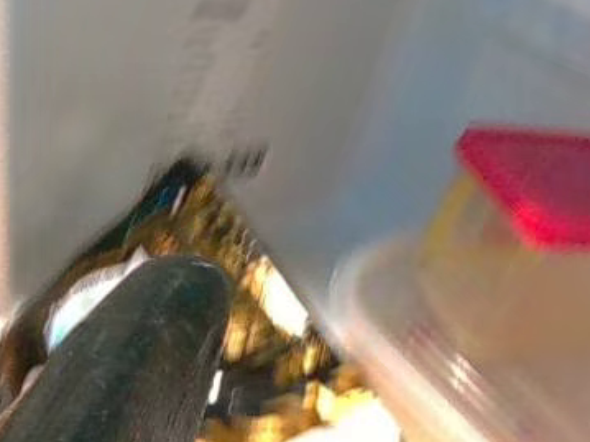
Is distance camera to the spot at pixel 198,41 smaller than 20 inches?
yes

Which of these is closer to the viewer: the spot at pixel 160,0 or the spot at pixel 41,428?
the spot at pixel 41,428

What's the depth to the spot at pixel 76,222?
about 10.3 inches

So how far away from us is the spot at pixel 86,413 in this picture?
about 2.5 inches

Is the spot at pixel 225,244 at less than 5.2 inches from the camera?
no

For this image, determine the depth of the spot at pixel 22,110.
about 8.7 inches

